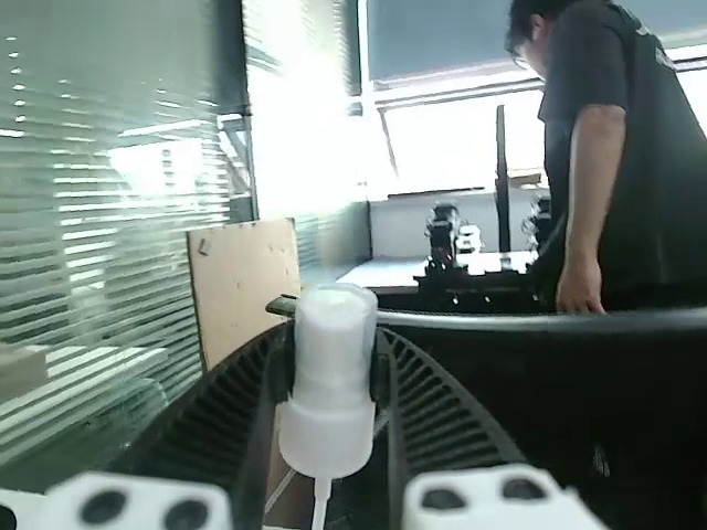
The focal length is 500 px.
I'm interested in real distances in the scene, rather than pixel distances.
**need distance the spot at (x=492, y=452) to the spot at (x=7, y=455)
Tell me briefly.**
That's roughly 89.6 cm.

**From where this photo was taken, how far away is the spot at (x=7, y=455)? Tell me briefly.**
Close to 74.3 cm.

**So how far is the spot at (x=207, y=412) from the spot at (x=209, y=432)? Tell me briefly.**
Estimated: 0.5 cm.

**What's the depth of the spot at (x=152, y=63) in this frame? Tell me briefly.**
The camera is 105.5 cm from the spot at (x=152, y=63).

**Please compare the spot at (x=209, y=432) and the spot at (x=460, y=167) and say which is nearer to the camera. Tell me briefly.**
The spot at (x=209, y=432) is nearer.

